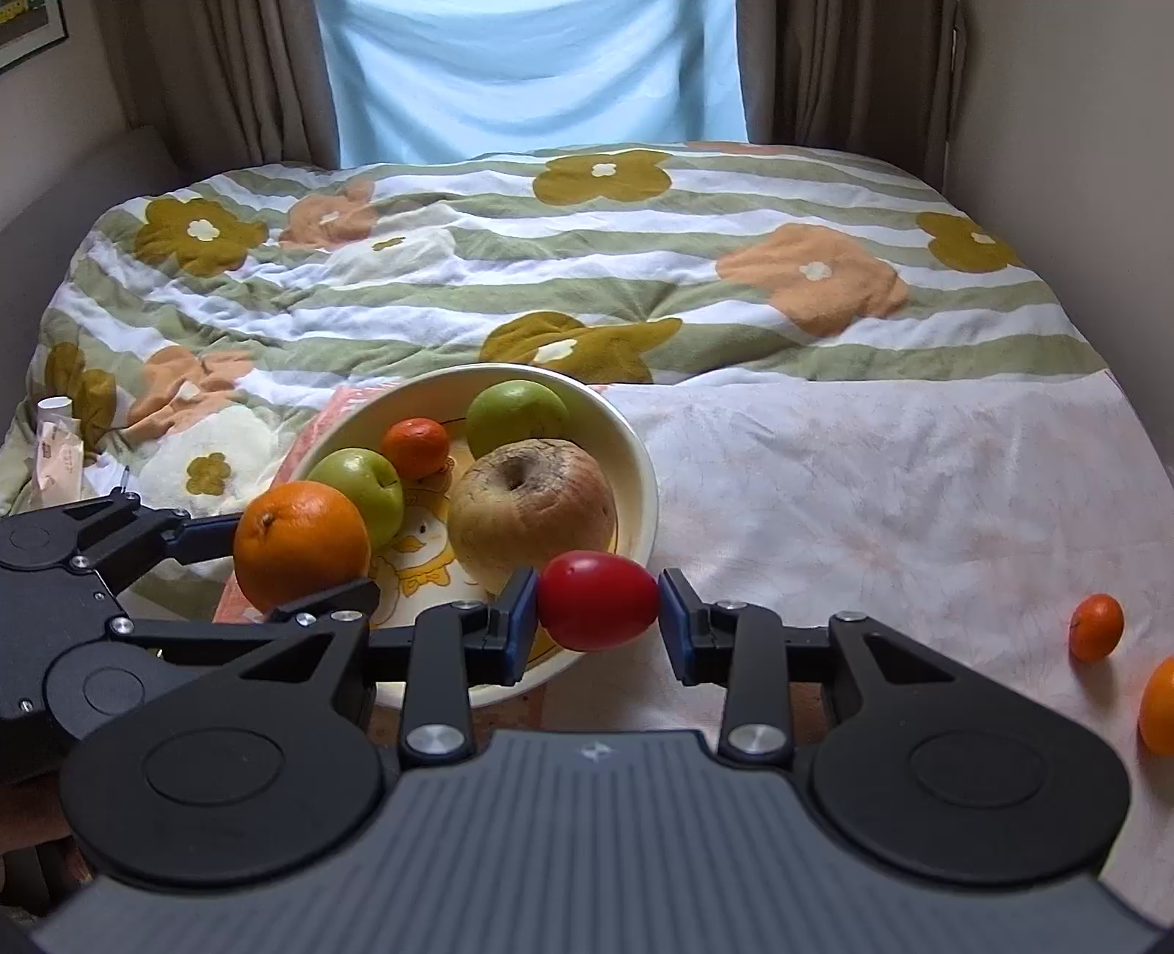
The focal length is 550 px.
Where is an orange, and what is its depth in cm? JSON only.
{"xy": [299, 541], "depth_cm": 18.3}
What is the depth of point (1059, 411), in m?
0.31
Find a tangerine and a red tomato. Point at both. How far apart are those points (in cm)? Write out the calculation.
Tangerine: pixel (413, 445), depth ≈ 28.9 cm
Red tomato: pixel (596, 601), depth ≈ 13.2 cm
Difference in the image plane ≈ 10.7 cm
Depth difference = 28.9 − 13.2 = 15.7 cm
Distance = √(difference in the image plane² + depth difference²) = √(10.7² + 15.7²) = 19.0 cm
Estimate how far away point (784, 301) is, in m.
0.70
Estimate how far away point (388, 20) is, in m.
1.06
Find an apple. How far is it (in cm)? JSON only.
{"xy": [365, 475], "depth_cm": 25.4}
